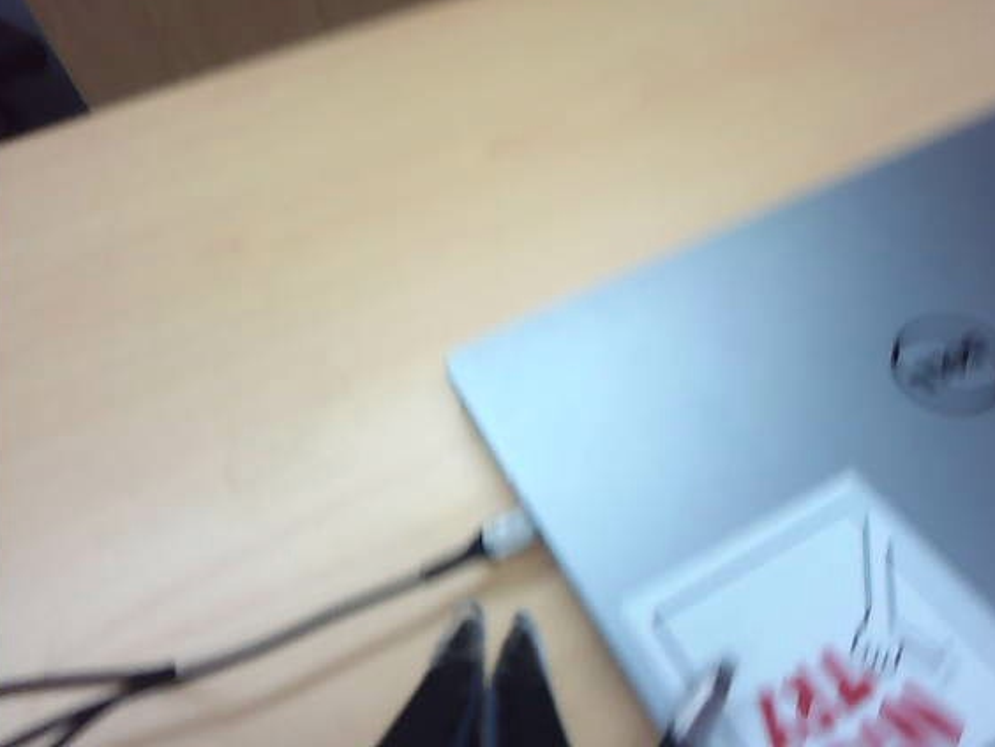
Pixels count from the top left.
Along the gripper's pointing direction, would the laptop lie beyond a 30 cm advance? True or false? False
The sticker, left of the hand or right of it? Right
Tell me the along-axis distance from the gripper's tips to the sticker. 9.5 cm
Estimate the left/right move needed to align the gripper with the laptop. 9.2 cm to the right
